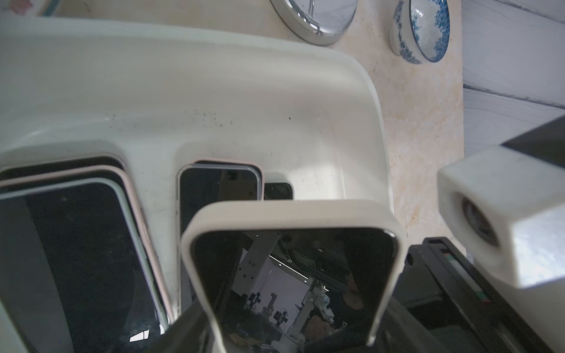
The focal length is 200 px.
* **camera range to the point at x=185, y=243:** 5.7 cm.
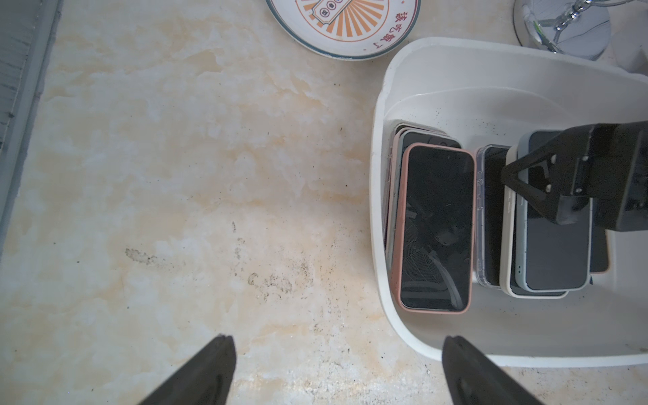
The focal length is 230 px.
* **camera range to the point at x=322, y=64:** 28.0 cm.
